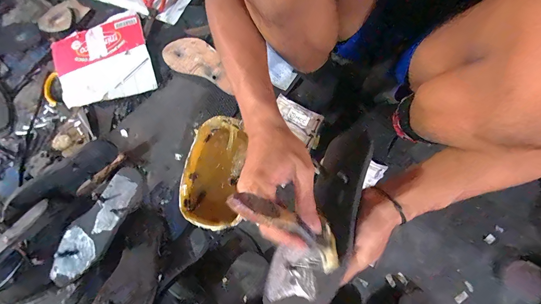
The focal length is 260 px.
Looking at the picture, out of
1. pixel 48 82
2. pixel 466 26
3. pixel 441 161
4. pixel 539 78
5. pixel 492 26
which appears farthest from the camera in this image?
pixel 48 82

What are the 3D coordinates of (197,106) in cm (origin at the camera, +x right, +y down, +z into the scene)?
(-16.8, -10.4, 60.3)

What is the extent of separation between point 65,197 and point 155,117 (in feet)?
0.778

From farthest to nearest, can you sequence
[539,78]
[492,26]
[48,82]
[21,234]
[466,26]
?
1. [48,82]
2. [21,234]
3. [466,26]
4. [492,26]
5. [539,78]

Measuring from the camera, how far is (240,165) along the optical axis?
520 millimetres

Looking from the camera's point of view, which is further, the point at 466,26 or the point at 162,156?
the point at 162,156

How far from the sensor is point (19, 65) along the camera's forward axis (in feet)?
2.146

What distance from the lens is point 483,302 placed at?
0.488m

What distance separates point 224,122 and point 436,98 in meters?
0.340

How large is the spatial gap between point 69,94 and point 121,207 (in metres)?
0.351

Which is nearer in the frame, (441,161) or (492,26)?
(492,26)

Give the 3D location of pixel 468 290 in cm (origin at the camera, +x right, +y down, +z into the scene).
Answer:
(36.5, 25.5, 48.4)

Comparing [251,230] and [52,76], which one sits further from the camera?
[52,76]

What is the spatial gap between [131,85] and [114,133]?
117 mm

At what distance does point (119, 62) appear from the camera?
2.030 feet

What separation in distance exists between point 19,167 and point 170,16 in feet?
1.593

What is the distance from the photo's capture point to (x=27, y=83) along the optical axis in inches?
25.81

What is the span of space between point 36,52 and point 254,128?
27.64 inches

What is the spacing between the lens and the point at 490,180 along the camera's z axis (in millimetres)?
295

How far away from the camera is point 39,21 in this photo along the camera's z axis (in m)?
0.674

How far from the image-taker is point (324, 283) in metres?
0.275

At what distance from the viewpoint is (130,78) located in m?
0.615

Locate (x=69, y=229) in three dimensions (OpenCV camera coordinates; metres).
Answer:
(-0.360, 0.138, 0.471)
